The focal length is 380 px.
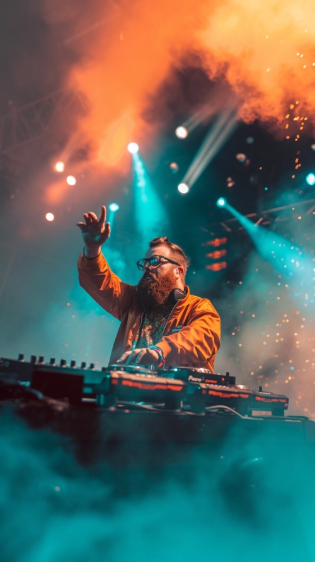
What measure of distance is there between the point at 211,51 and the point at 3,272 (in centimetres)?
494

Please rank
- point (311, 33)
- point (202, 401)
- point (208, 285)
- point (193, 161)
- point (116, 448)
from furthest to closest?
point (208, 285), point (193, 161), point (311, 33), point (202, 401), point (116, 448)

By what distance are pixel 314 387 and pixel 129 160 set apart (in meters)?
4.88

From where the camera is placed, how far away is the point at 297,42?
11.7 ft

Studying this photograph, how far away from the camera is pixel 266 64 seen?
13.0 feet

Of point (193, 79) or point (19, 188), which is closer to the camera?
point (193, 79)

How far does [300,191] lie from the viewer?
20.2 feet

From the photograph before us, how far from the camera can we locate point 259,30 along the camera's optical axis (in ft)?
11.7

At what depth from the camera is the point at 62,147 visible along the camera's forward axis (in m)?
6.16

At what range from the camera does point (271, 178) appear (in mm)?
6250

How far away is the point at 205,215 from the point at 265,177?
148cm

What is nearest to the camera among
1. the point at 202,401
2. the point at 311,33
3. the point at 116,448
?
the point at 116,448

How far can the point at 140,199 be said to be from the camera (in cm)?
725

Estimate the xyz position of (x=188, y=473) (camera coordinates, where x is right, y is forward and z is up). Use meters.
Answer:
(0.09, 1.04, -0.53)

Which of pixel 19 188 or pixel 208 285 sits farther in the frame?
pixel 208 285

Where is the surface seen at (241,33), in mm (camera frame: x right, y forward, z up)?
(806, 3654, 2376)

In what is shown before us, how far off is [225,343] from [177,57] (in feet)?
16.7

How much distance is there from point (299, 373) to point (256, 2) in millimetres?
5162

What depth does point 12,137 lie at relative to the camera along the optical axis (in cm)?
573

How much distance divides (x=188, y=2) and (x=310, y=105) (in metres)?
1.61

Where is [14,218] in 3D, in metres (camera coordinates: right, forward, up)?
(-2.49, 6.66, 1.10)

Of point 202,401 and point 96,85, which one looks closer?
point 202,401

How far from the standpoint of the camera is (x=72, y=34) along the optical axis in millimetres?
4340
